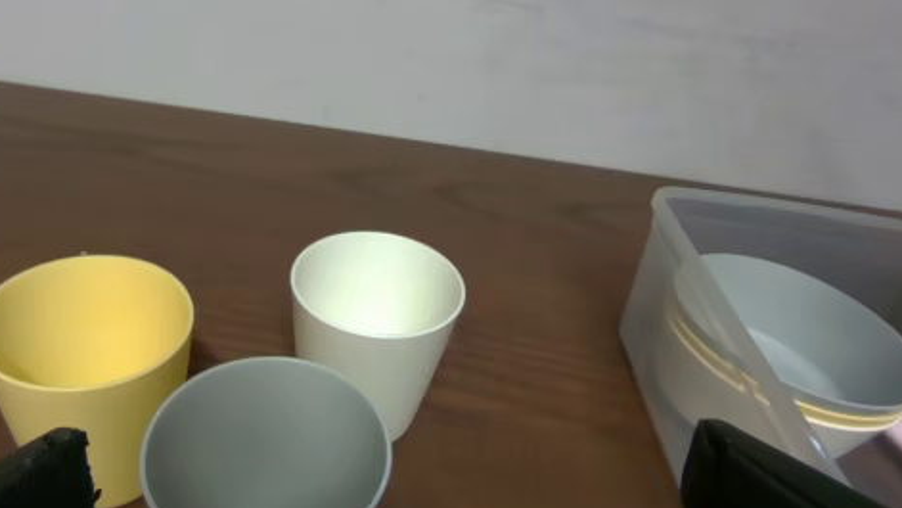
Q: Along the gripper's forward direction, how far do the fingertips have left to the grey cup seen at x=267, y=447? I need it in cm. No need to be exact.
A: 11 cm
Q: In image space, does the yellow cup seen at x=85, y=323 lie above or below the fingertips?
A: above
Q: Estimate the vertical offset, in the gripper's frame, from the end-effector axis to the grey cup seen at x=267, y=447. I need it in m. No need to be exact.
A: down: 0.11 m
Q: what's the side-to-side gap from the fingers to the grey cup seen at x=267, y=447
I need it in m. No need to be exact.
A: left: 0.04 m
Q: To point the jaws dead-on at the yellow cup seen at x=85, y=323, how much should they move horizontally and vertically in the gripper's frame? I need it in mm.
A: left: 127 mm, down: 80 mm
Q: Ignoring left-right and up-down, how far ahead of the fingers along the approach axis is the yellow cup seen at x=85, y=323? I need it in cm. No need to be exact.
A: 15 cm
